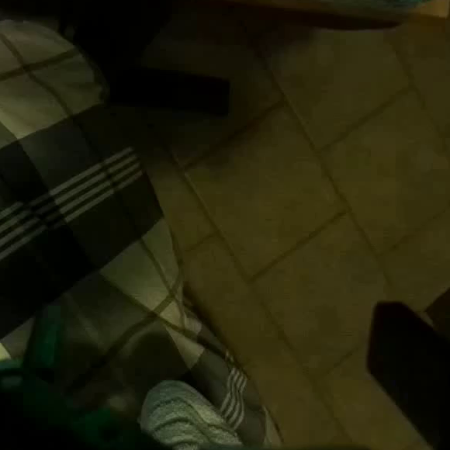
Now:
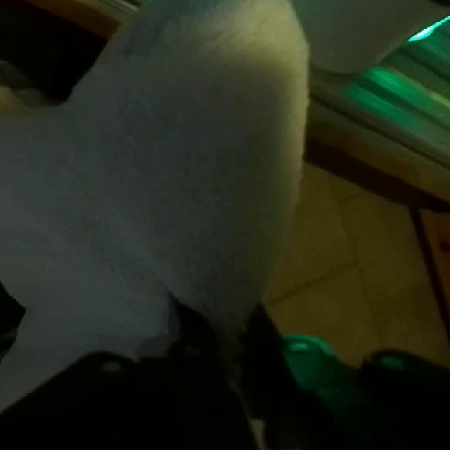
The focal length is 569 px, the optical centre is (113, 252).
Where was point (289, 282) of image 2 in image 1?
[341, 123]
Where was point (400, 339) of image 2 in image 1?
out of view
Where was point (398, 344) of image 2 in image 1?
out of view
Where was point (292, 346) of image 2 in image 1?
on the gripper
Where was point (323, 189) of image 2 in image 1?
hidden
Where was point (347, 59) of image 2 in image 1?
out of view
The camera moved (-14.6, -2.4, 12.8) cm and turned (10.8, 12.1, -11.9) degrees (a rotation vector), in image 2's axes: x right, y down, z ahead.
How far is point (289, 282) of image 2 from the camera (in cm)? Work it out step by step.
Match in image 1: (341, 123)
Lens distortion: small
Without the rotation = (341, 123) rotated by (-10.8, -12.1, 11.9) degrees = (217, 270)
Shift in x = 217 - 289 = -72 px
Pixels from centre = 217 - 113 = 104 px
Depth = (focal length × move right - pixels from centre × move ahead) / shift = (569 × (-14.6) - 104 × 12.8) / (-72) = (-8307.4 - 1331.2) / (-72) = -9638.6 / (-72) = 133.9 cm
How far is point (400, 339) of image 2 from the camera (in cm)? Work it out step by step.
Match in image 1: out of view, so can't triangulate
Depth by eye ≈ 148.1 cm
